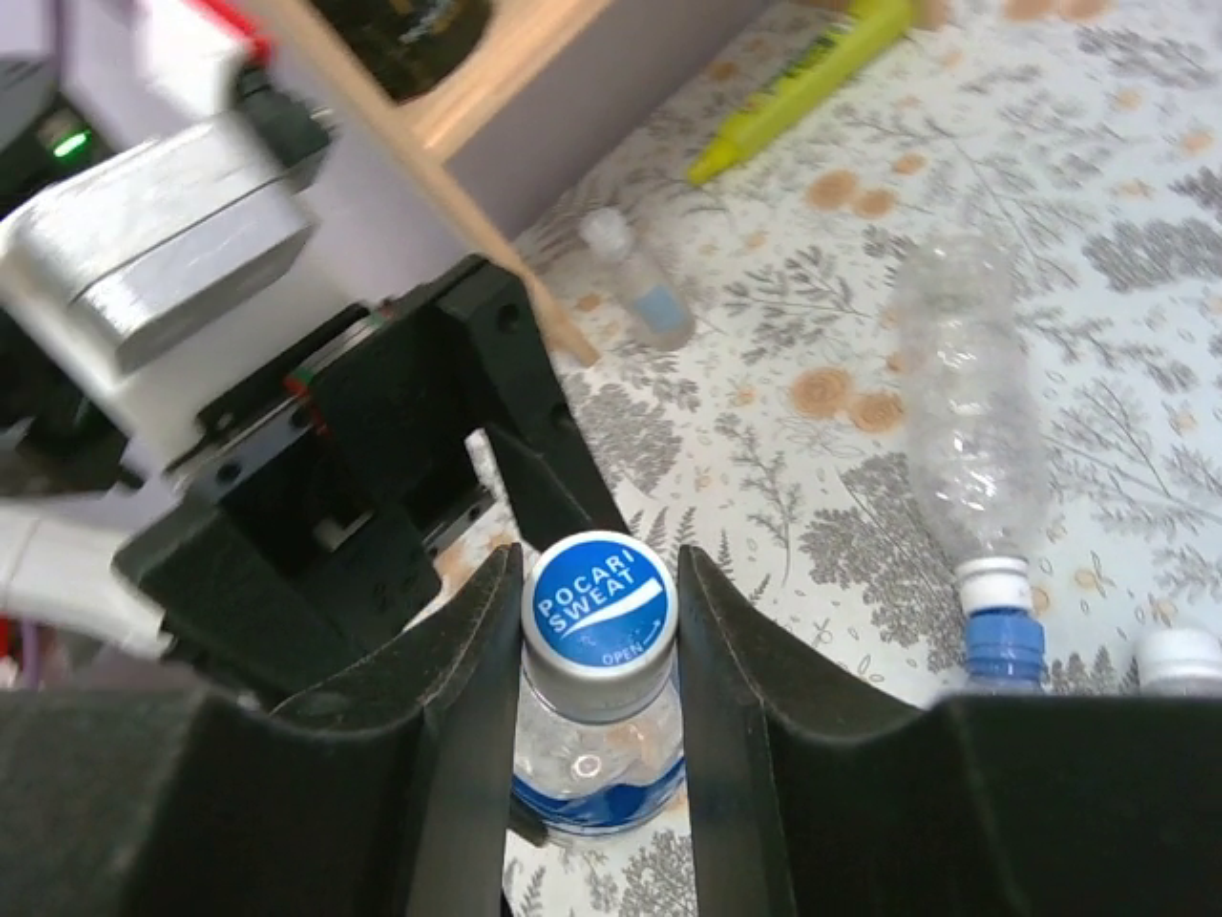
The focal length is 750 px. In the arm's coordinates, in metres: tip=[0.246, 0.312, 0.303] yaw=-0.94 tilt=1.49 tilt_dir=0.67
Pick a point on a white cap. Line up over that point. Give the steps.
White cap: at (995, 583)
Going straight down, the gripper lands at: (604, 563)
Gap right in the image ~ 0.075 m
Gap up in the image ~ 0.079 m, ignoring height (the point only appears below the landing spot because of the viewpoint)
Image right, in the arm's axes = (cos(yaw), sin(yaw)) = (cos(-0.94), sin(-0.94)) = (0.590, -0.808)
Image up, in the arm's axes = (-sin(yaw), cos(yaw)) = (0.808, 0.590)
Move = gap right * image right + gap up * image up = 0.075 * (0.590, -0.808) + 0.079 * (0.808, 0.590) = (0.108, -0.014) m
Target = tip + move = (0.246, 0.312) + (0.108, -0.014) = (0.354, 0.298) m
Length of the move = sqrt(0.108**2 + (-0.014)**2) = 0.109 m
Already lined up (within 0.02 m)? 0.109 >= 0.02, so no
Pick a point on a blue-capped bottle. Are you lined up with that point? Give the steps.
Blue-capped bottle: at (600, 717)
Going straight down, the gripper lands at: (604, 563)
Gap right in the image ~ -0.003 m
Gap up in the image ~ -0.028 m
Image right, in the arm's axes = (cos(yaw), sin(yaw)) = (cos(-0.94), sin(-0.94)) = (0.590, -0.808)
Image up, in the arm's axes = (-sin(yaw), cos(yaw)) = (0.808, 0.590)
Move = gap right * image right + gap up * image up = -0.003 * (0.590, -0.808) + (-0.028) * (0.808, 0.590) = (-0.024, -0.014) m
Target = tip + move = (0.246, 0.312) + (-0.024, -0.014) = (0.222, 0.298) m
Length of the move = sqrt((-0.024)**2 + (-0.014)**2) = 0.028 m
Lined up (within 0.02 m)? 0.028 >= 0.02, so no
